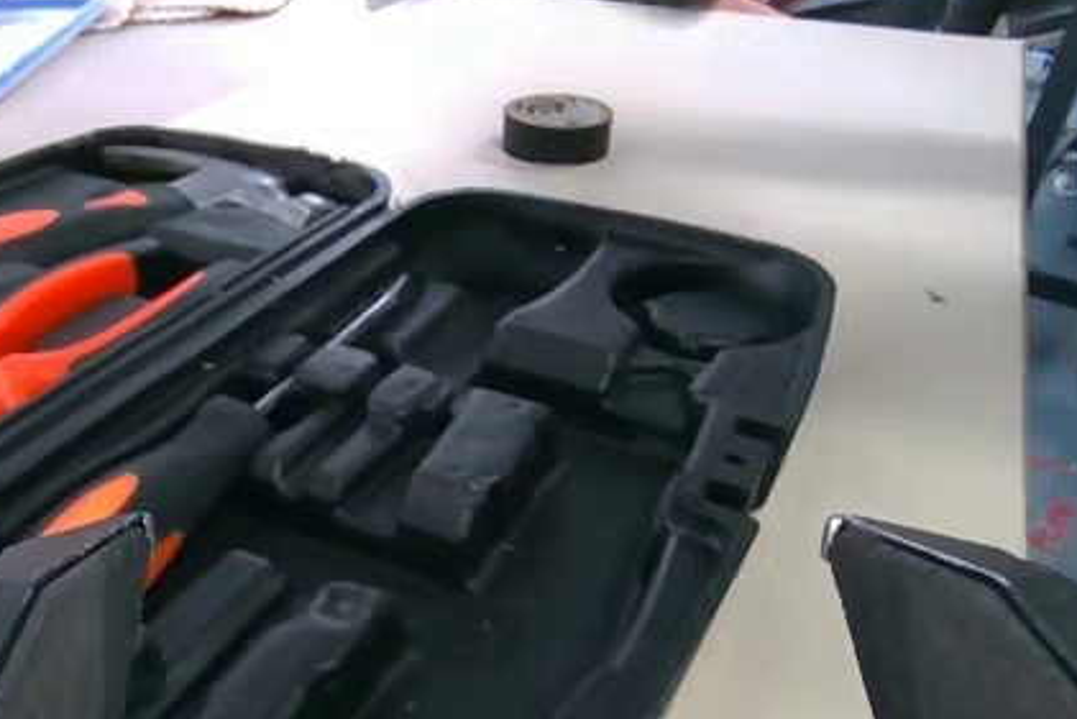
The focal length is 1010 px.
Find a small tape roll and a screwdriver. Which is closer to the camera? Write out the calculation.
Small tape roll: pixel (546, 126), depth ≈ 44.1 cm
Screwdriver: pixel (175, 482), depth ≈ 21.8 cm
Compare the depths: 21.8 < 44.1
Closer: screwdriver
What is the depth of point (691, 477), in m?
0.211
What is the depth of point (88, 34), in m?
0.649
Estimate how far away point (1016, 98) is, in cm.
52.0
